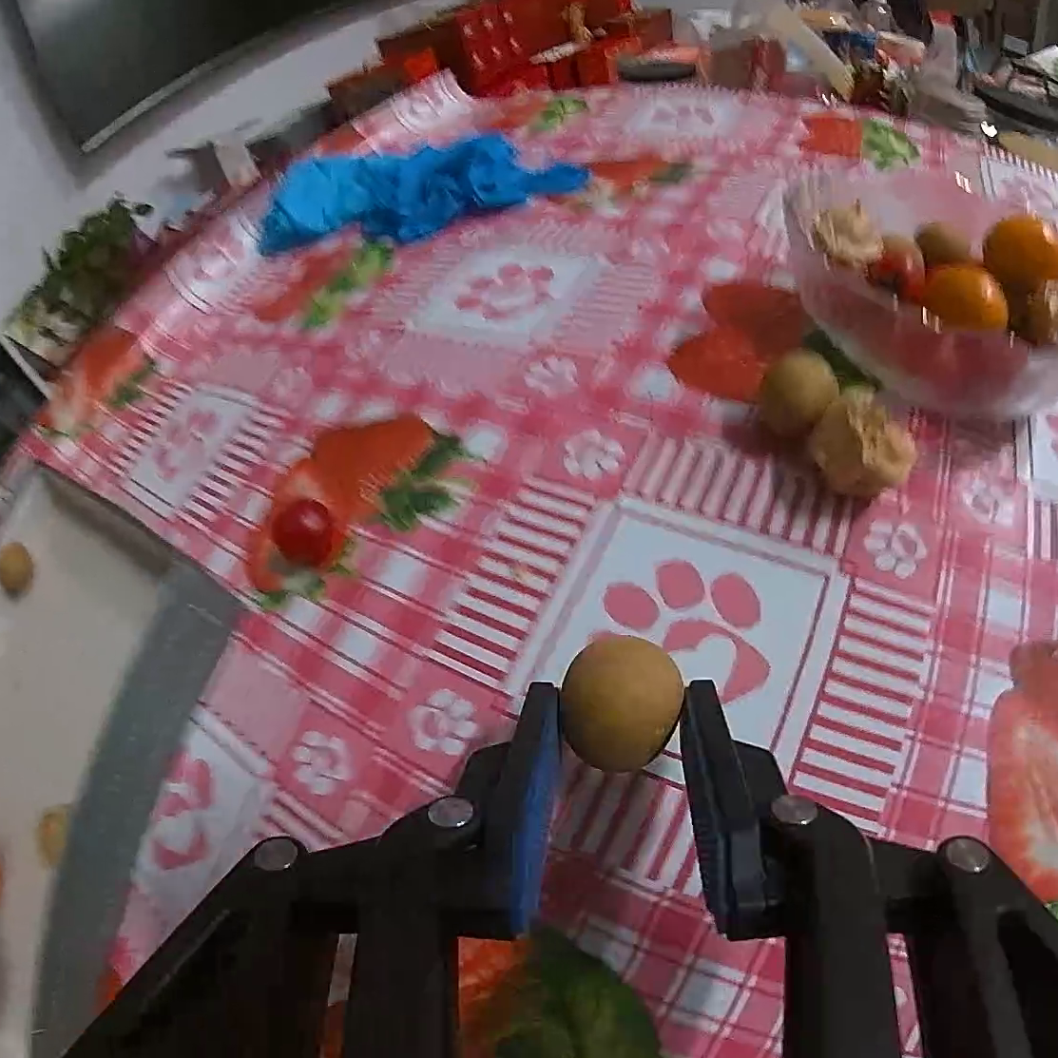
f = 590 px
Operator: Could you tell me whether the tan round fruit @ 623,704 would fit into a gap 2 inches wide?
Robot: Yes.
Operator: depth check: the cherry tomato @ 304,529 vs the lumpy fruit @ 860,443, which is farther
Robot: The cherry tomato.
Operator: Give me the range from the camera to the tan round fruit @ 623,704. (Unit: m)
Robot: 0.105 meters, roughly.
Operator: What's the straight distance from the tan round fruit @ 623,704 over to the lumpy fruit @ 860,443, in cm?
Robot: About 9.5 centimeters apart.
